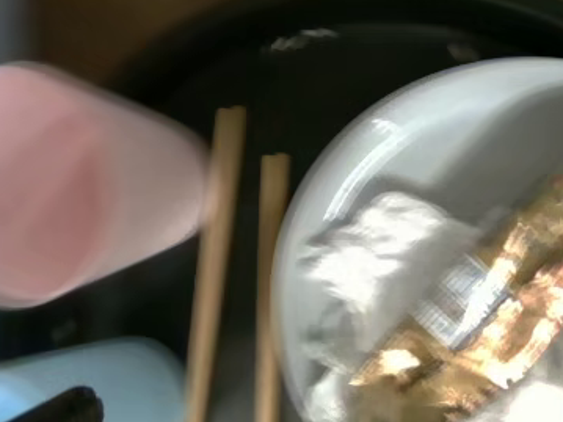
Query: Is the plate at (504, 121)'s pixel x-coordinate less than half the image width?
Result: no
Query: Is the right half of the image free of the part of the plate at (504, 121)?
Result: no
